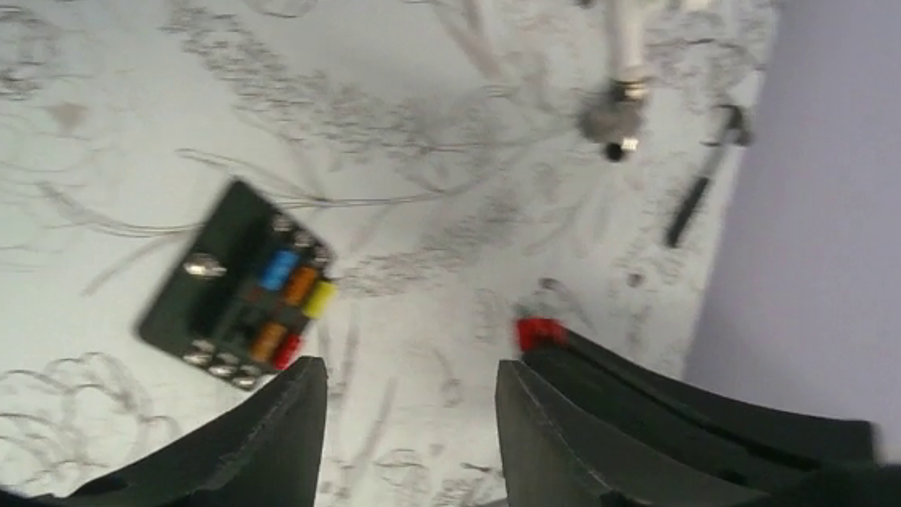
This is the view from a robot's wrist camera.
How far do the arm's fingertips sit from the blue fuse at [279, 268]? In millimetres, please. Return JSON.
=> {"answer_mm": 151}
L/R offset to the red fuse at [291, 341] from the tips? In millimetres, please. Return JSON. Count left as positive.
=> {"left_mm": 55}
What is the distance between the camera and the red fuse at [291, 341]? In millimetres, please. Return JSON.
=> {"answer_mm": 305}
